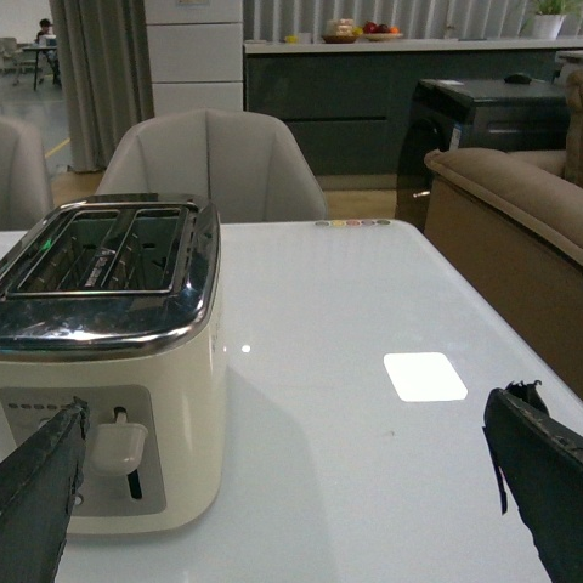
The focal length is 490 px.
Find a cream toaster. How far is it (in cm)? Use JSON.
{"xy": [100, 363], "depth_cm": 25.0}
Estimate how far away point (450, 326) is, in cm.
58.7
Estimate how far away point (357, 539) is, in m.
0.354
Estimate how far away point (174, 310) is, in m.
0.270
